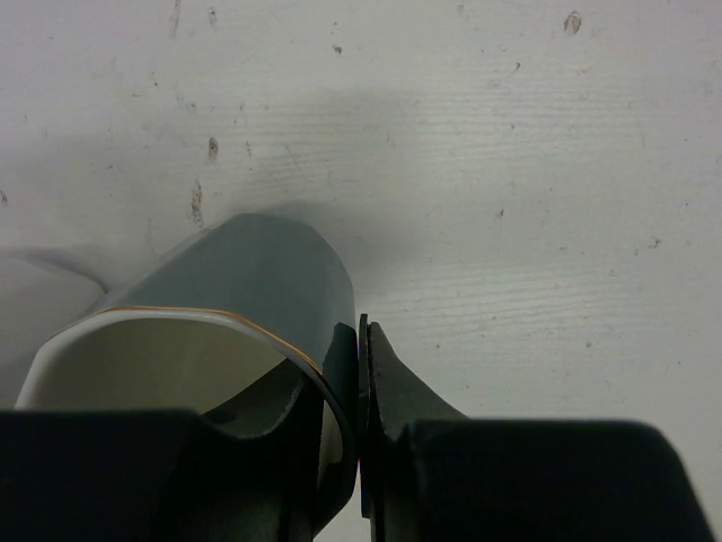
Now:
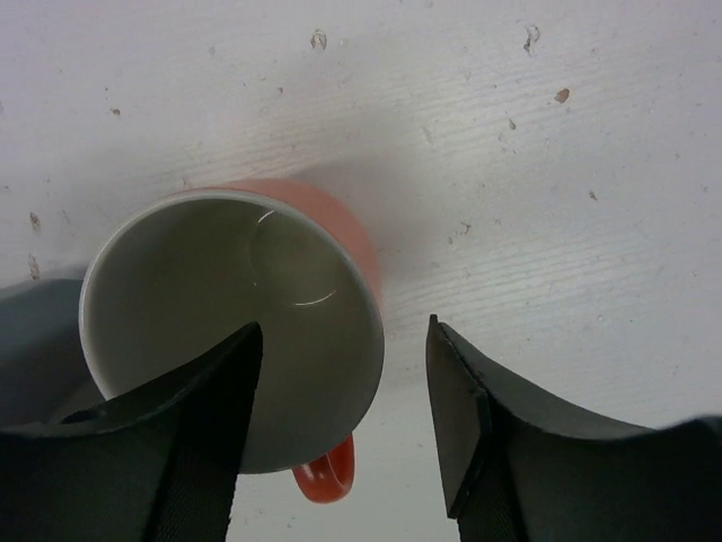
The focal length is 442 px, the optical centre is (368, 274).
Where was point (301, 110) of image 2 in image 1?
[532, 90]
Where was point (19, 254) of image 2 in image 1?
[185, 179]
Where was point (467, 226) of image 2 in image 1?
[657, 241]
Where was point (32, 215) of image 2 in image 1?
[211, 140]
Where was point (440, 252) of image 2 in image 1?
[622, 261]
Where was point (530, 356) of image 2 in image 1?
[675, 378]
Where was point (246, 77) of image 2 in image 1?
[486, 44]
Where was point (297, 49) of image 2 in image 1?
[547, 27]
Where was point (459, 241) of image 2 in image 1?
[645, 253]
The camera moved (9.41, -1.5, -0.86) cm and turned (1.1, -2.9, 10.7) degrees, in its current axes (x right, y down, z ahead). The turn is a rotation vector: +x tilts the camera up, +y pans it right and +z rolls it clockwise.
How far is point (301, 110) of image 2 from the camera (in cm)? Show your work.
In image 1: (532, 90)
Lens distortion: small
Corrected for the turn = (532, 90) rotated by (-1.1, 2.9, -10.7) degrees = (519, 67)
Shift in x = 519 - 301 = 218 px
Pixels from centre = 519 - 368 = 151 px
Depth = (focal length × move right - pixels from centre × move ahead) / shift = (442 × 9.41 - 151 × (-0.86)) / 218 = (4159.22 - (-129.86)) / 218 = 4289.08 / 218 = 19.7 cm
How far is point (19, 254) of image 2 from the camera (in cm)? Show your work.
In image 1: (185, 179)
Lens distortion: small
Corrected for the turn = (185, 179) rotated by (-1.1, 2.9, -10.7) degrees = (198, 222)
Shift in x = 198 - 19 = 179 px
Pixels from centre = 198 - 368 = -170 px
Depth = (focal length × move right - pixels from centre × move ahead) / shift = (442 × 9.41 - (-170) × (-0.86)) / 179 = (4159.22 - 146.2) / 179 = 4013.02 / 179 = 22.4 cm
